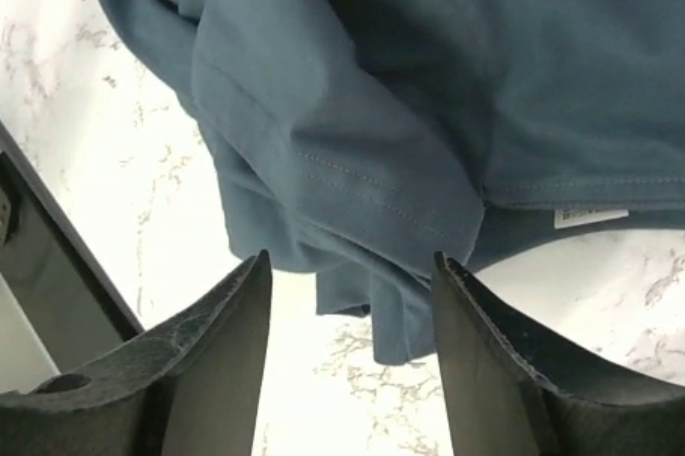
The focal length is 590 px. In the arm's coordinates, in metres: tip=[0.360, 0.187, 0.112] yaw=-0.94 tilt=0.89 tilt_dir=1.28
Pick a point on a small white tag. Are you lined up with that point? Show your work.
Small white tag: at (565, 217)
Where the gripper would land, going straight down: (443, 232)
Gap right in the picture: about 0.024 m
Gap up in the picture: about 0.000 m
Picture right, in the arm's axes = (cos(yaw), sin(yaw)) = (cos(-0.94), sin(-0.94)) = (0.590, -0.808)
Picture up, in the arm's axes = (-sin(yaw), cos(yaw)) = (0.808, 0.590)
Move = gap right * picture right + gap up * picture up = 0.024 * (0.590, -0.808) + 0.000 * (0.808, 0.590) = (0.014, -0.019) m
Goal = tip + move = (0.360, 0.187) + (0.014, -0.019) = (0.374, 0.168) m
Length of the move = sqrt(0.014^2 + (-0.019)^2) = 0.024 m
Lined up (within 0.02 m)? 0.024 >= 0.02, so no
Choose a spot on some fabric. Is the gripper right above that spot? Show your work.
Fabric: at (431, 39)
Where the gripper would land, going straight down: (443, 232)
Gap right in the picture: about -0.023 m
Gap up in the picture: about 0.062 m
Picture right, in the arm's axes = (cos(yaw), sin(yaw)) = (cos(-0.94), sin(-0.94)) = (0.590, -0.808)
Picture up, in the arm's axes = (-sin(yaw), cos(yaw)) = (0.808, 0.590)
Move = gap right * picture right + gap up * picture up = -0.023 * (0.590, -0.808) + 0.062 * (0.808, 0.590) = (0.037, 0.055) m
Goal = tip + move = (0.360, 0.187) + (0.037, 0.055) = (0.397, 0.242) m
Length of the move = sqrt(0.037^2 + 0.055^2) = 0.066 m
Lined up (within 0.02 m)? 0.066 >= 0.02, so no
